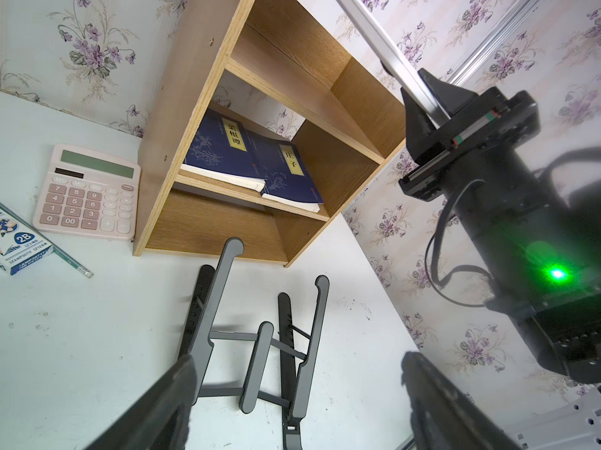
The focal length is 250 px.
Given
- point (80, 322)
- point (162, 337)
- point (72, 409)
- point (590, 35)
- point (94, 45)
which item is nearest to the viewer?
point (72, 409)

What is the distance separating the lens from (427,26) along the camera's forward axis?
683 millimetres

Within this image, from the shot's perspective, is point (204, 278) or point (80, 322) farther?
point (204, 278)

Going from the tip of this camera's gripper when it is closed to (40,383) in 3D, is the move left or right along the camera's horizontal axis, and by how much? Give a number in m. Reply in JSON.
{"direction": "left", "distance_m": 0.275}

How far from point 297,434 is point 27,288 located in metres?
0.40

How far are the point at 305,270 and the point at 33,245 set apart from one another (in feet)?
1.60

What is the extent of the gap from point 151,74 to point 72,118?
6.76 inches

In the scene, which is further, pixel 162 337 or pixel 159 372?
pixel 162 337

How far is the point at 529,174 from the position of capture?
17.1 cm

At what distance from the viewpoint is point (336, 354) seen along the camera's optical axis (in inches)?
21.33

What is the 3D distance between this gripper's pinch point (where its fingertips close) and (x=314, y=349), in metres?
0.35

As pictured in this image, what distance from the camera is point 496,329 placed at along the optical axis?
697 mm

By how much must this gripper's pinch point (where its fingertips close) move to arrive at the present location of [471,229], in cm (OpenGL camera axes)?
(13.3, 4.6, -10.0)

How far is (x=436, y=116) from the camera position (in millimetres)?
214

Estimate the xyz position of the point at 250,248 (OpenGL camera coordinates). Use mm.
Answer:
(-109, -47, -552)

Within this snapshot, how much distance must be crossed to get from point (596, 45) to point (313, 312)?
3.001 feet

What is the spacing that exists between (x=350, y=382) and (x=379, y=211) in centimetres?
63.3

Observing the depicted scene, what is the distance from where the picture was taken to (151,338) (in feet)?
1.17

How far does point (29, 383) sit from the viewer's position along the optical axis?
0.27 m

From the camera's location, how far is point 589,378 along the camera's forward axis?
170 millimetres

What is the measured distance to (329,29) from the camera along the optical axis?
1.978 ft

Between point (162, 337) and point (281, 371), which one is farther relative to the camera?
point (281, 371)

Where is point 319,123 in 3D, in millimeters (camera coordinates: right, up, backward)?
(25, 127, -333)

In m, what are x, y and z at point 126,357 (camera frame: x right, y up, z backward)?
(-0.222, -0.159, -0.327)

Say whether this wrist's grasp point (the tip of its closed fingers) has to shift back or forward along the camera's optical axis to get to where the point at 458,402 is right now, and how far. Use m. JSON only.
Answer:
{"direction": "back", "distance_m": 0.029}

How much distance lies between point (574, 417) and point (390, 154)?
42.4 cm

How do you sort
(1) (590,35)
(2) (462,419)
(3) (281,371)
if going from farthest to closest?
1. (1) (590,35)
2. (3) (281,371)
3. (2) (462,419)
